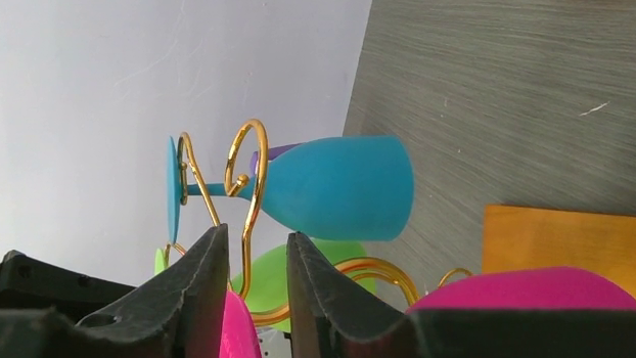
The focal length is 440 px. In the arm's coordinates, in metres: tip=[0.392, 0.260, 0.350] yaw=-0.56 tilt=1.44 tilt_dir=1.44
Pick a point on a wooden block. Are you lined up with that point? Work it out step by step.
Wooden block: at (635, 250)
Going straight down, the gripper lands: right of the picture
Offset right in the picture ≈ -0.078 m
Offset up in the picture ≈ 0.012 m
Picture right, in the arm's axes = (cos(yaw), sin(yaw)) = (cos(-0.56), sin(-0.56)) = (0.847, -0.531)
Picture up, in the arm's axes = (-sin(yaw), cos(yaw)) = (0.531, 0.847)
Move = offset right · picture right + offset up · picture up = -0.078 · (0.847, -0.531) + 0.012 · (0.531, 0.847) = (-0.060, 0.052) m
Target = tip + move = (0.392, 0.260) + (-0.060, 0.052) = (0.332, 0.312) m
Length of the move = √((-0.060)² + 0.052²) = 0.079 m
Lined up (within 0.02 m)? 0.079 ≥ 0.02, so no
